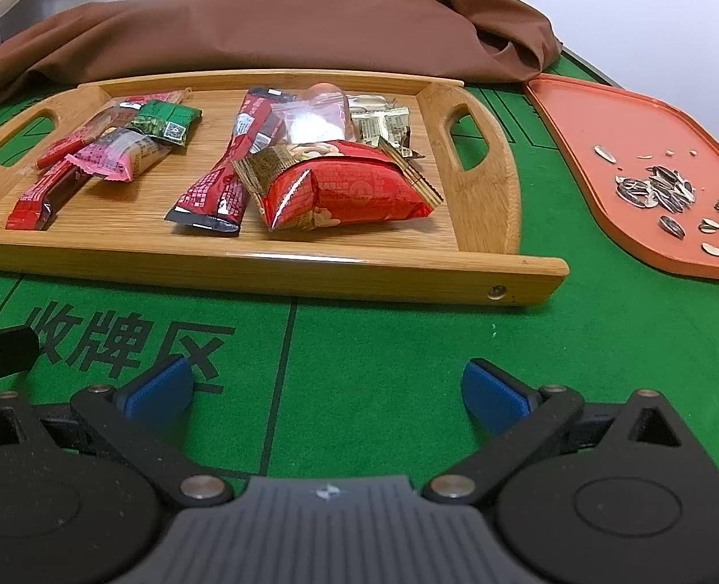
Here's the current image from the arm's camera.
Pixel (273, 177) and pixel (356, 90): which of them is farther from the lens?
pixel (356, 90)
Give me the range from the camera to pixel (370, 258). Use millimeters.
168 millimeters
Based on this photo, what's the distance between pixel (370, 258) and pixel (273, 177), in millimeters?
58 millimeters
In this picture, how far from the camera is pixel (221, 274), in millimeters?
175 millimeters
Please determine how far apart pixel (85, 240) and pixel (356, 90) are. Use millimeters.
273 millimeters
